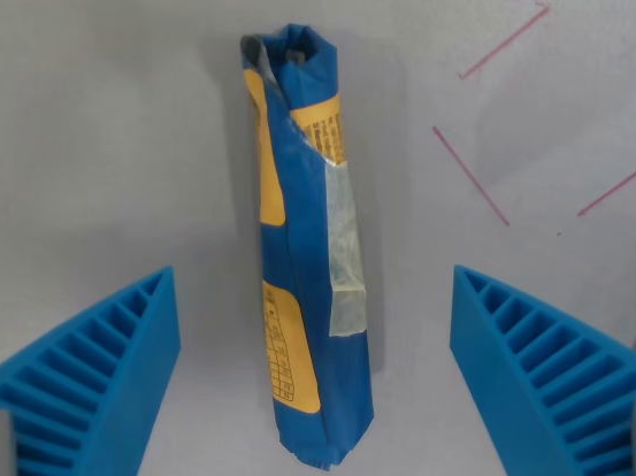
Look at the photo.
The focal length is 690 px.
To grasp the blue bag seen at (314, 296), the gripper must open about 0.03 meters.
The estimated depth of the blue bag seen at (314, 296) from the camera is 0.22 meters.
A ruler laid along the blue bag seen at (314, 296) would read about 0.15 meters.
